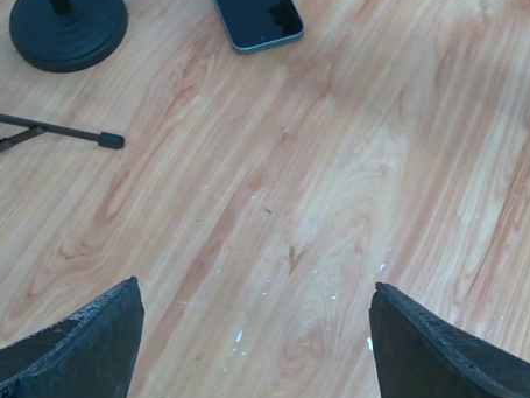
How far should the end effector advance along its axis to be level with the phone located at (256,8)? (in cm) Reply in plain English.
About 39.0 cm along the axis.
